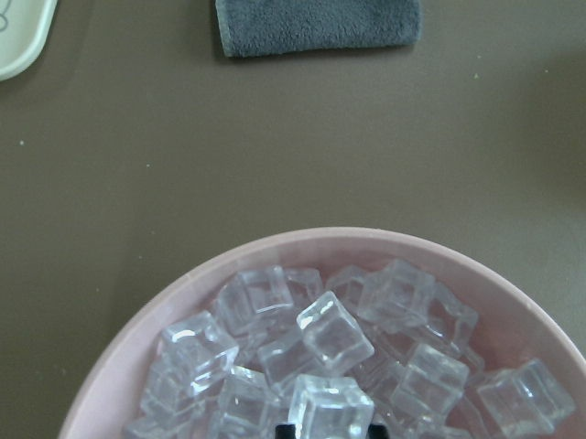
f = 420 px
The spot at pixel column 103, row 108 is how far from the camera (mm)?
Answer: Somewhere near 256 mm.
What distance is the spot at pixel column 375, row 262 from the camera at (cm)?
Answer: It's 18.0 cm away.
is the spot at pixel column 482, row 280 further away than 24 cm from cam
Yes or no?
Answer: No
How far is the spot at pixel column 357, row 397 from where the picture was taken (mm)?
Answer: I'd estimate 170 mm.
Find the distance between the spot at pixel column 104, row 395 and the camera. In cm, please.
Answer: It's 15.1 cm away.
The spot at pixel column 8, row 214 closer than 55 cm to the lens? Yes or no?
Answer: Yes
